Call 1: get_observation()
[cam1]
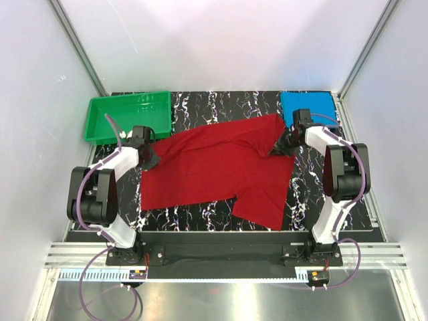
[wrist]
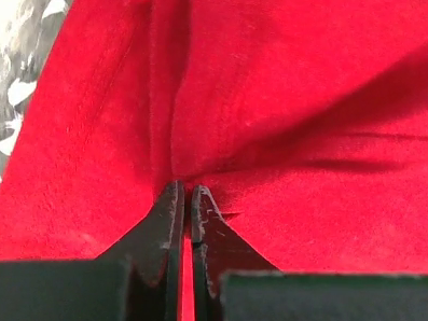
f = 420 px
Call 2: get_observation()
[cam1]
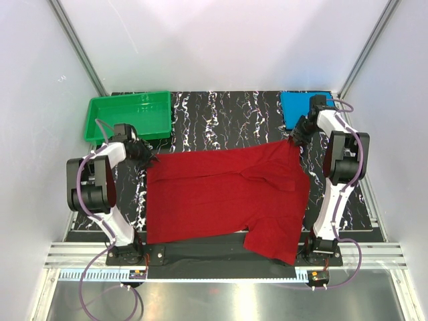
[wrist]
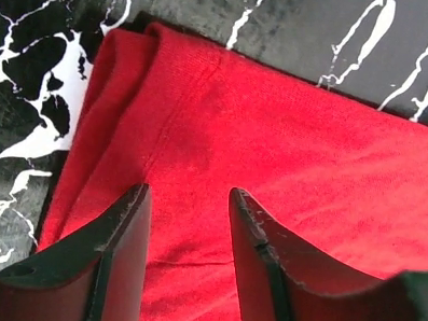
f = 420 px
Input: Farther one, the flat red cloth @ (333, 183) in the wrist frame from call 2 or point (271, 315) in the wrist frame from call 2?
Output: The flat red cloth @ (333, 183) in the wrist frame from call 2
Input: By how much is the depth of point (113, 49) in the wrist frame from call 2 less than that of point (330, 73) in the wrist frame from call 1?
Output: 0.8 in
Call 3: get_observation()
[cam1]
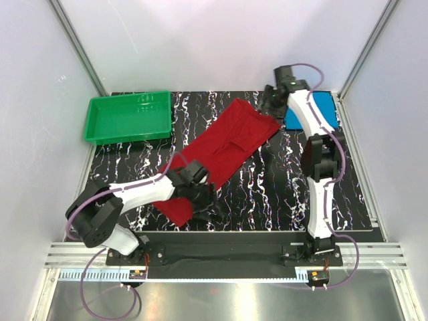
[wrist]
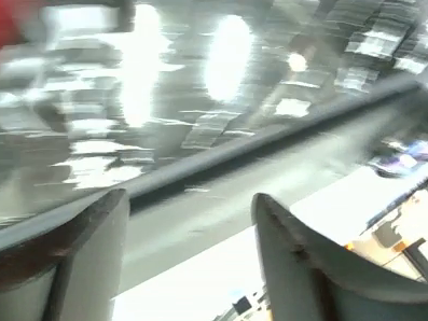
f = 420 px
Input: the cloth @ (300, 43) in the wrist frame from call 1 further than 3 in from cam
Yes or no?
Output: Yes
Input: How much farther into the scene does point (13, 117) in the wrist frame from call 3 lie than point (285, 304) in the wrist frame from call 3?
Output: ~1.0 in
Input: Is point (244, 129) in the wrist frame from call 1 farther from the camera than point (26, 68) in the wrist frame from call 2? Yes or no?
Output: Yes
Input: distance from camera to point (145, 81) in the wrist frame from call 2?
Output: ~5.1 in
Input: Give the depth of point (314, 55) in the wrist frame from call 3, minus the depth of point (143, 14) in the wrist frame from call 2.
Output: 3.0 in
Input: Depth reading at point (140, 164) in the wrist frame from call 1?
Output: ~6.0 in
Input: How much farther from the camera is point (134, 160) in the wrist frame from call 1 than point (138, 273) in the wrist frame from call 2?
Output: 0.9 in
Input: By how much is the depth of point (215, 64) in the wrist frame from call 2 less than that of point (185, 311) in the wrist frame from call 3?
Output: 16.9 in
